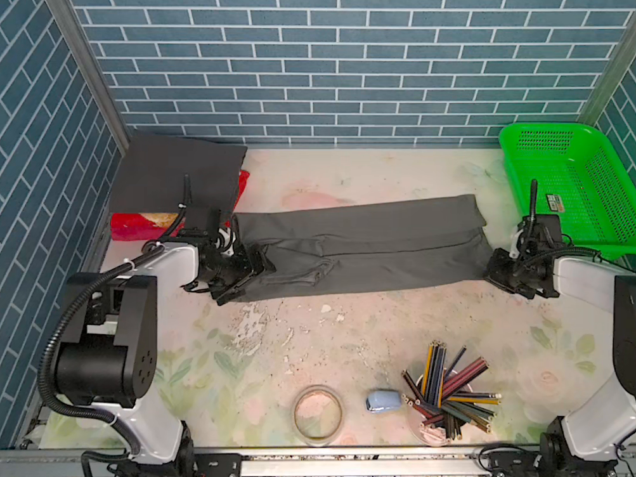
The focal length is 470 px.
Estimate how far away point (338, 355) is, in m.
0.89
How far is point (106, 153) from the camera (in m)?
1.17
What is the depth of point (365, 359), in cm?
88.0
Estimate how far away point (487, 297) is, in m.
0.96
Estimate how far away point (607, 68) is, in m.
1.09
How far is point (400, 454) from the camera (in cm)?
78.9
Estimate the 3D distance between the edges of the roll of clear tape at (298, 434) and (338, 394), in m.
0.09
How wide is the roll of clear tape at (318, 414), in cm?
9.9
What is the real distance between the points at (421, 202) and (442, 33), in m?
0.39
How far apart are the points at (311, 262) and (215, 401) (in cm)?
31.8
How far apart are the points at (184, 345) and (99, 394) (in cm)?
43.2
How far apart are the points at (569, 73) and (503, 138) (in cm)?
21.2
